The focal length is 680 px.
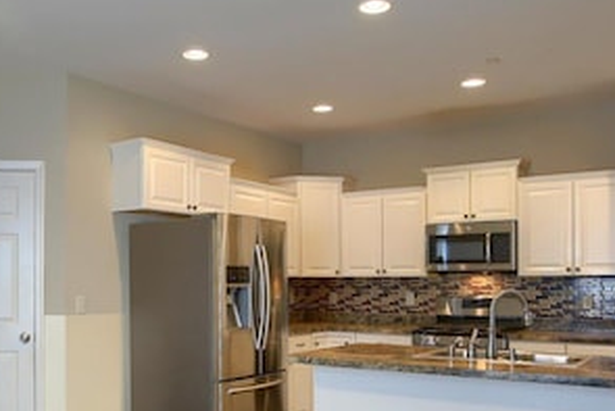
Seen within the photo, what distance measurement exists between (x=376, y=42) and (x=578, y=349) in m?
2.67

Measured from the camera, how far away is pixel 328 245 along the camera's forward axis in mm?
6613

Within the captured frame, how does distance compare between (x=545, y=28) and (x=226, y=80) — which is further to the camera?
(x=226, y=80)

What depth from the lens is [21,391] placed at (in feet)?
14.4

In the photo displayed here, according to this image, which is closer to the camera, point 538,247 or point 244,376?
point 244,376

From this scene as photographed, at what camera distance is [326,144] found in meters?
7.25

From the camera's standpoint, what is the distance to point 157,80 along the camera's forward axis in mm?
4892

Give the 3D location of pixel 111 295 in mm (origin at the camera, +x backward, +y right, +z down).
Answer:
(-4849, -1446, 658)

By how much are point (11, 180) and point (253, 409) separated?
2325 millimetres

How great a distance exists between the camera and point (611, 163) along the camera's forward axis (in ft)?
19.3

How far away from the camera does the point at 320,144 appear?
23.9ft

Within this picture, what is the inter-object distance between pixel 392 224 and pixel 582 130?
171cm

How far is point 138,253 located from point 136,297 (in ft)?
1.07

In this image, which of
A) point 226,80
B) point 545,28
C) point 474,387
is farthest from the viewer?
point 226,80

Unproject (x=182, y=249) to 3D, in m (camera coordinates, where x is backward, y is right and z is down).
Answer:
(-4.66, -0.88, 0.31)

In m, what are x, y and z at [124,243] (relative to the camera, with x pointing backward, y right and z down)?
(-4.98, -1.38, 0.28)

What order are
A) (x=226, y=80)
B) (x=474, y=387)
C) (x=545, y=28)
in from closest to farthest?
(x=474, y=387) < (x=545, y=28) < (x=226, y=80)

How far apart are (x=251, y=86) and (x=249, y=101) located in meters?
0.42

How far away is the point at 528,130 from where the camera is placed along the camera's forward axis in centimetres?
627

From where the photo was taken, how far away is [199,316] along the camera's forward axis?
14.9 ft

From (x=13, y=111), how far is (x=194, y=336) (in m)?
1.99

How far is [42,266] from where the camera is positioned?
14.8ft

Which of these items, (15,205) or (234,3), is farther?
(15,205)
